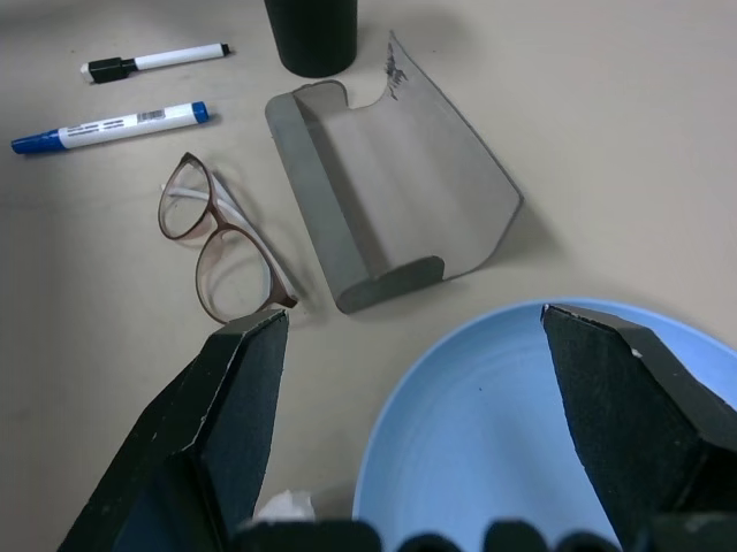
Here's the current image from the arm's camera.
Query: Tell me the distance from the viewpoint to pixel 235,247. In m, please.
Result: 0.232m
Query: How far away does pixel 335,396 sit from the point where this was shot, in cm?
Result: 18.7cm
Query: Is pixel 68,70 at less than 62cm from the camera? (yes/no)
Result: yes
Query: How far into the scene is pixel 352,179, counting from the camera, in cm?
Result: 25.6cm
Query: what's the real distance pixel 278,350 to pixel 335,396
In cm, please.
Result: 10.0cm
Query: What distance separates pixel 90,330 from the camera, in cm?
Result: 20.9cm
